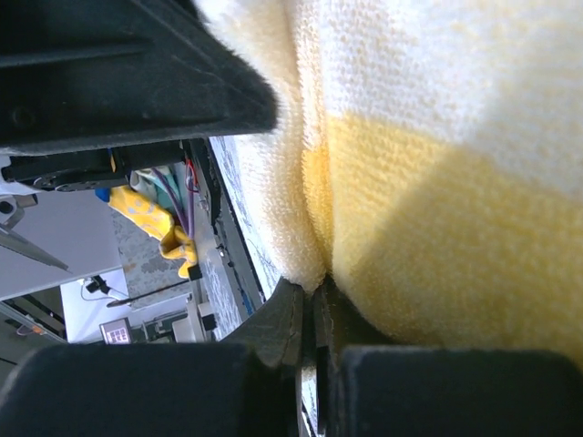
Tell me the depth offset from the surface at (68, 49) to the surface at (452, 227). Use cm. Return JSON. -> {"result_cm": -3.4}
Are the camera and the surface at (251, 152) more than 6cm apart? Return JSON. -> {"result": true}
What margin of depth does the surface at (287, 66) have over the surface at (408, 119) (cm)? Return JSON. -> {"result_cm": 2.4}
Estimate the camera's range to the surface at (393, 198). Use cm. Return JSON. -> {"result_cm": 8.5}
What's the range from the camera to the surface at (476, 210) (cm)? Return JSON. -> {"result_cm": 6.7}
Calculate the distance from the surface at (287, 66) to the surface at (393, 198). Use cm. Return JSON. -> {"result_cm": 4.5}
